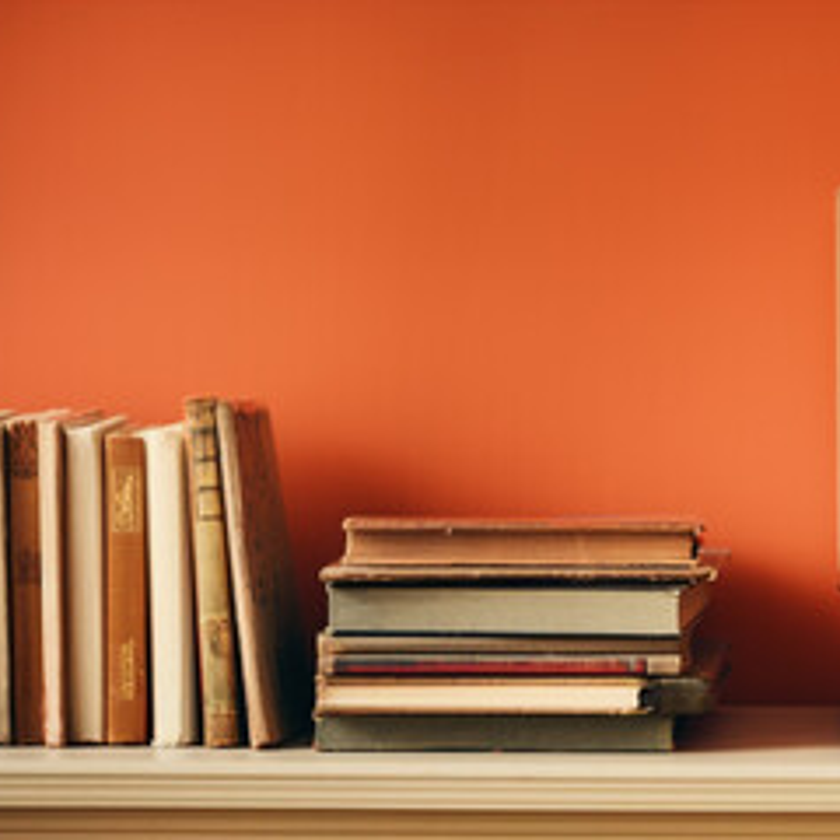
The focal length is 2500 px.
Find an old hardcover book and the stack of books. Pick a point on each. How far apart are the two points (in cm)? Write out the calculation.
Old hardcover book: pixel (533, 726), depth ≈ 137.3 cm
Stack of books: pixel (516, 635), depth ≈ 138.1 cm
Offset in the image plane ≈ 5.0 cm
Depth offset = 138.1 - 137.3 = 0.8 cm
Straight-line distance = √(offset in the image plane² + depth offset²) = √(5.0² + 0.8²) = 5.1 cm
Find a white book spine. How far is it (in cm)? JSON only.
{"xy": [85, 579], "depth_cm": 140.7}
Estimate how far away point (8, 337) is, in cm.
157.9
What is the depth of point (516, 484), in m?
1.575
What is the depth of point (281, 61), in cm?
157.7
